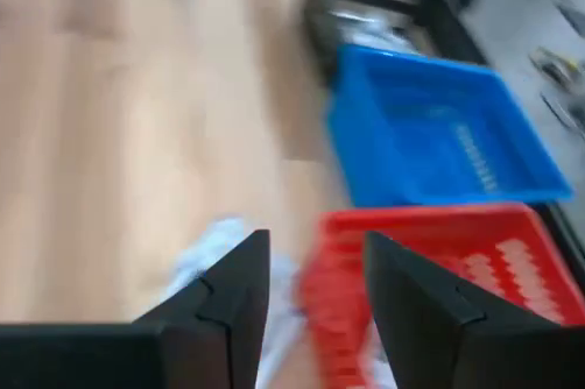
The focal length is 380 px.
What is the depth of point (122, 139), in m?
0.212
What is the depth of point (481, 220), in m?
0.223
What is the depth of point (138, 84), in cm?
23.5
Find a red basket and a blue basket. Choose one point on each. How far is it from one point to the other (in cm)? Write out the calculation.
Red basket: pixel (486, 241), depth ≈ 24.6 cm
Blue basket: pixel (437, 143), depth ≈ 32.1 cm
Gap in the image plane ≈ 7.1 cm
Depth gap = 32.1 − 24.6 = 7.5 cm
Distance = √(gap in the image plane² + depth gap²) = √(7.1² + 7.5²) = 10.3 cm
